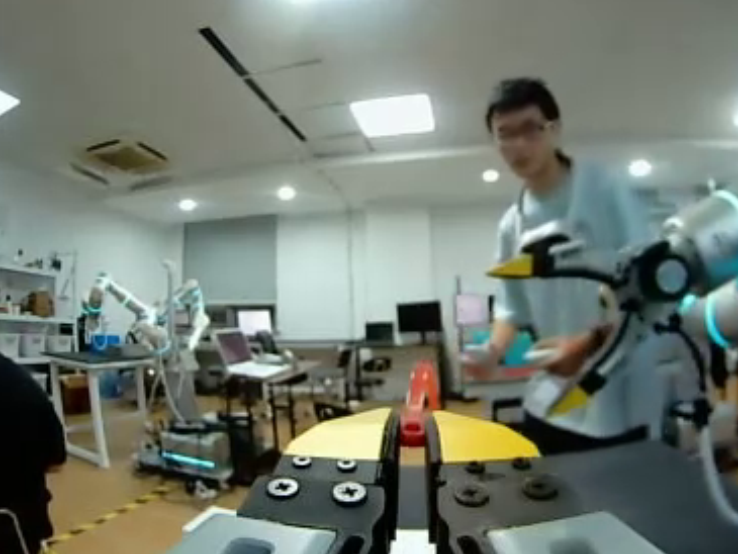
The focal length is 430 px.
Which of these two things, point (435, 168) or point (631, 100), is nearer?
point (631, 100)

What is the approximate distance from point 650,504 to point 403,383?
441.8 cm

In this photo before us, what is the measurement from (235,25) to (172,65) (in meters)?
0.60

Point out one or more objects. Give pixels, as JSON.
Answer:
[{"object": "red strip", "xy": [415, 395]}]

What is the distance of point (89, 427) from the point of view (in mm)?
3080

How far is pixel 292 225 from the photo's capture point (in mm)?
5272

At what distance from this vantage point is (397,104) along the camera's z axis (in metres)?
2.97

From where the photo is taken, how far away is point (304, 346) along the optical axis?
5187 millimetres

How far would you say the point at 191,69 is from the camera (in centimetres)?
236.5

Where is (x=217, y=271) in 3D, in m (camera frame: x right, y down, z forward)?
(-1.997, -0.031, 5.409)

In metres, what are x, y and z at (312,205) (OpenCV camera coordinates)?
(-0.685, -0.847, 5.064)

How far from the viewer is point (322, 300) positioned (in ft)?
16.91

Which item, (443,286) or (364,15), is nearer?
(364,15)

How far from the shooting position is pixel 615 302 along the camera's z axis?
1.217 ft

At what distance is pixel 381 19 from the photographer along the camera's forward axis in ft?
6.63

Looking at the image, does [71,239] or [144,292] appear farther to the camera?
[144,292]

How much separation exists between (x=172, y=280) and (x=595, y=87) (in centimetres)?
345.3

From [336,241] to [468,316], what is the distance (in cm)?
179.6
